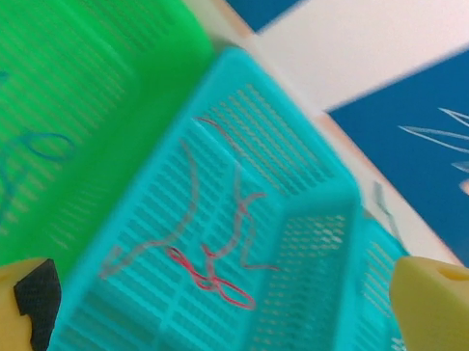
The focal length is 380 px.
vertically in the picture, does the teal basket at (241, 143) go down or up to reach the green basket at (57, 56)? up
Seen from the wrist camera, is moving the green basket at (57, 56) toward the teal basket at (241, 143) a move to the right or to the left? right
